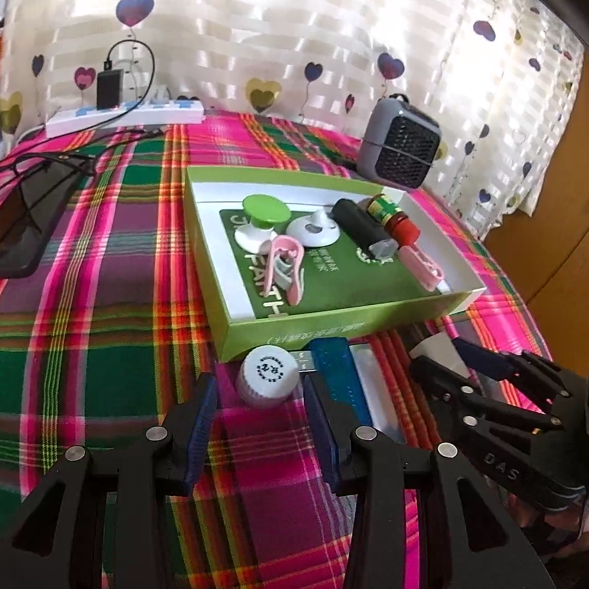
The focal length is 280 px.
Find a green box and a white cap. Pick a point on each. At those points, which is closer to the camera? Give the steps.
Green box: at (214, 189), depth ≈ 20.8 cm
White cap: at (267, 381), depth ≈ 11.9 cm
Comparison: 11.9 < 20.8
Answer: white cap
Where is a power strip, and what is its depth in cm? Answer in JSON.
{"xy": [173, 111], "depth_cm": 32.4}
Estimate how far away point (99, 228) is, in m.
0.177
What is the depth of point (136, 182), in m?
0.218
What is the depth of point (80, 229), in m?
0.173
